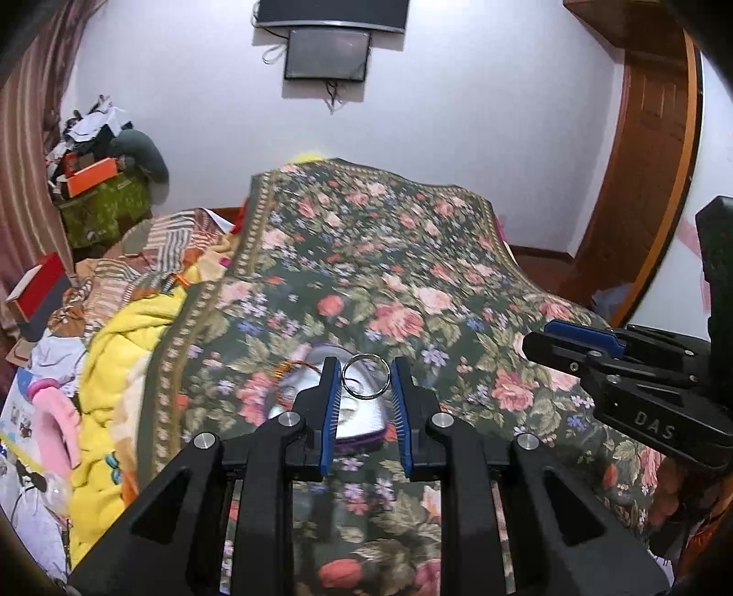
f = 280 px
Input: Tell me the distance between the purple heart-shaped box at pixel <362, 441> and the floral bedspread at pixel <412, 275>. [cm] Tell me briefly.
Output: Roughly 25.4cm.
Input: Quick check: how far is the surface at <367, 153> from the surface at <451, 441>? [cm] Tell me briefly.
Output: approx 154.9cm
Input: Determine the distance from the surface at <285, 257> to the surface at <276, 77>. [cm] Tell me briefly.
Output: roughly 117.9cm
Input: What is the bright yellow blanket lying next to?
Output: The yellow blanket is next to the dark floral cover, along its left side.
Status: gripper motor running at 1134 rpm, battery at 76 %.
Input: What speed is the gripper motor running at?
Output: The gripper motor is running at 1134 rpm.
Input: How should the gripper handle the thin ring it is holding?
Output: Grip it gently but steadily so that the thin ring doesn't bend or slip out.
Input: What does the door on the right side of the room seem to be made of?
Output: The door seems to be made of brown wood.
